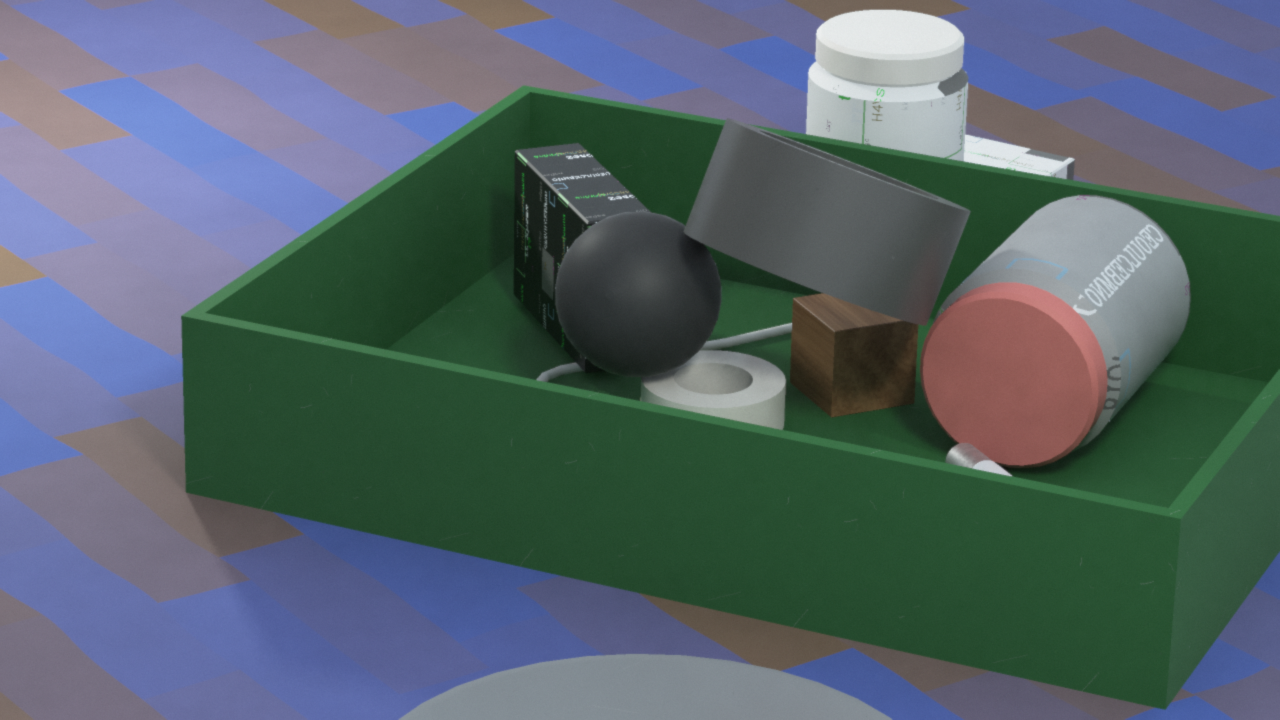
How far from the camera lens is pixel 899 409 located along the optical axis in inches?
65.92

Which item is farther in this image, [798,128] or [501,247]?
[798,128]

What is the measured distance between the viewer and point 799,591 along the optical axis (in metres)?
1.49

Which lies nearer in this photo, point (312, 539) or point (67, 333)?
point (312, 539)

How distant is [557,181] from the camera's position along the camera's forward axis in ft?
5.60

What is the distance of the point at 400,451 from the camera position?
154.4cm

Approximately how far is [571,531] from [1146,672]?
0.23 meters

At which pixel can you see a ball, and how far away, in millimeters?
(638, 294), 1602 millimeters

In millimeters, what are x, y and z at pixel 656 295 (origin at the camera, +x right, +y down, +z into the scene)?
(6, -25, 1603)

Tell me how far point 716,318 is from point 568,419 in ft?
0.46

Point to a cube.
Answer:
(851, 356)

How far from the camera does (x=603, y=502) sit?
1.51 m

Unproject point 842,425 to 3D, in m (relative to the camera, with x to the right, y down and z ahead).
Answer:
(0.082, 0.027, 1.658)

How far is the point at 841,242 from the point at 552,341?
211 millimetres

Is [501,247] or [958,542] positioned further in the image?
[501,247]

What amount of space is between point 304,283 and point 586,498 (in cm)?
18.8

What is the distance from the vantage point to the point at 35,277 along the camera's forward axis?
1.79 m

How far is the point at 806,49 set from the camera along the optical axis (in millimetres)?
2101

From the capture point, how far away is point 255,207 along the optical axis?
187.8cm
